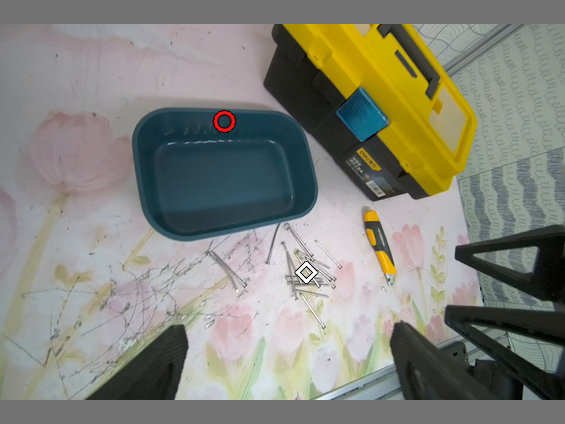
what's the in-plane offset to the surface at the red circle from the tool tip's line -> Jog 9.7 centimeters to the left and 5.4 centimeters up.
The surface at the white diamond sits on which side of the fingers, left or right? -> Easy: right.
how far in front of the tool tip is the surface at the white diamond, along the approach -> 24.4 centimeters along the approach axis.
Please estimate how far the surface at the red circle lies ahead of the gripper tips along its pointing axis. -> 29.1 centimeters in the pointing direction.
